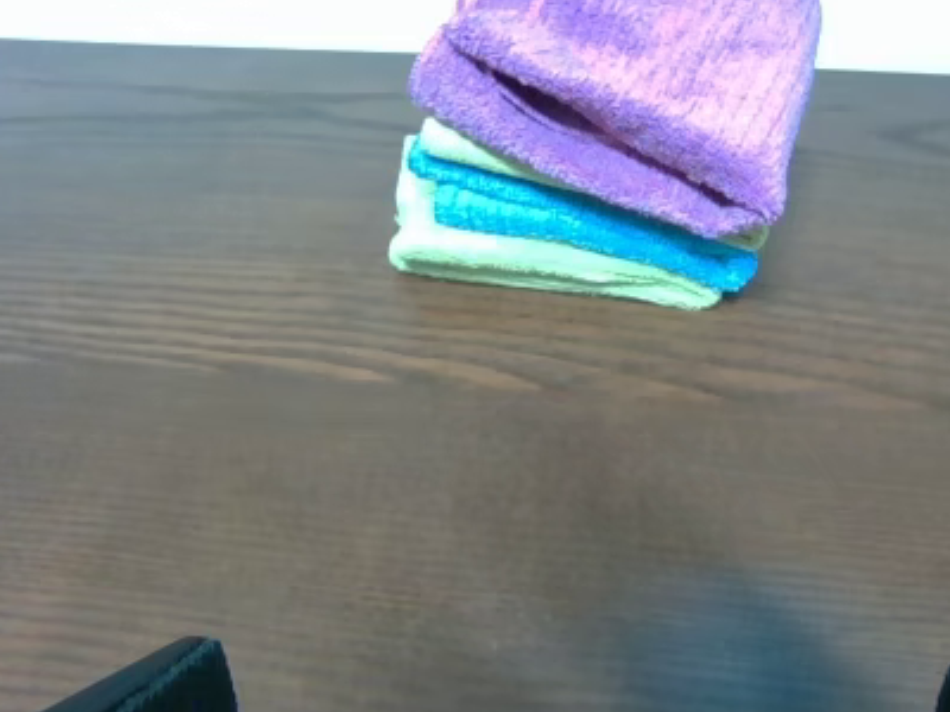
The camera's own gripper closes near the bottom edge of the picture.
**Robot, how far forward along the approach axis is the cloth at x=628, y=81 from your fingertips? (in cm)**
26.5

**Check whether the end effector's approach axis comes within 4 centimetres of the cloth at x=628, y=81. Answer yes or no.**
no

